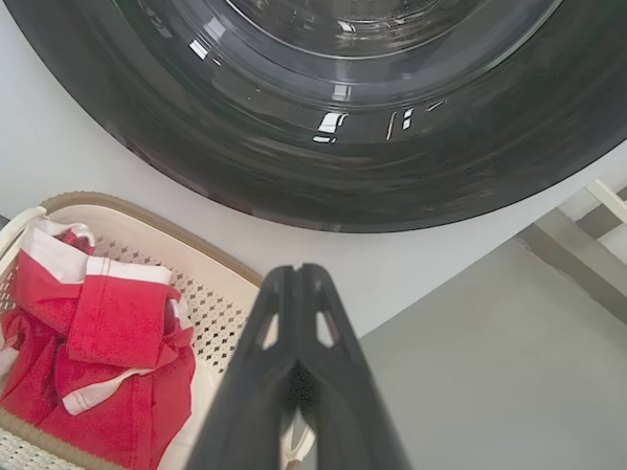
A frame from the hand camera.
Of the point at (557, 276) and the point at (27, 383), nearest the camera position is the point at (27, 383).
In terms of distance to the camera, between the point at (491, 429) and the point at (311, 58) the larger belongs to the point at (491, 429).
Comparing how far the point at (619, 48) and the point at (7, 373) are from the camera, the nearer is the point at (619, 48).
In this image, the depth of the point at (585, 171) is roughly 42.9 centimetres.
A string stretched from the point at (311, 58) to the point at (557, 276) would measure 137.5 centimetres.
